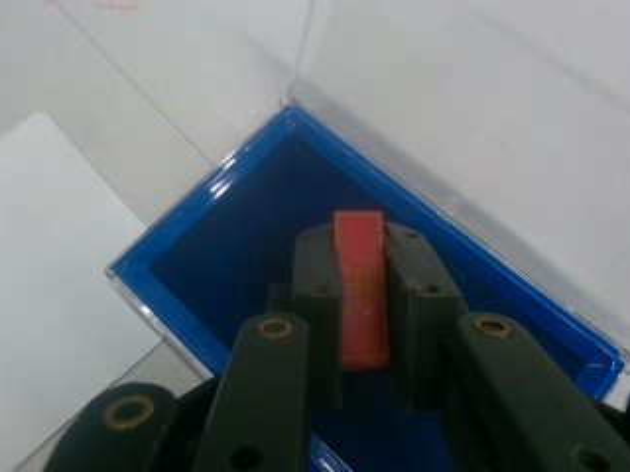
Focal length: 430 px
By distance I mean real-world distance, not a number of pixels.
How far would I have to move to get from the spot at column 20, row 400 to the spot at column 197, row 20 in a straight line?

Around 0.161 m.

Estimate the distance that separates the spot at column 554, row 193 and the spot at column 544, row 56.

Around 0.063 m.

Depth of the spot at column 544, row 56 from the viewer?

Around 0.176 m.

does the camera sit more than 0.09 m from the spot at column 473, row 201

Yep.

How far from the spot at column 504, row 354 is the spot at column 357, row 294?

Around 0.034 m.

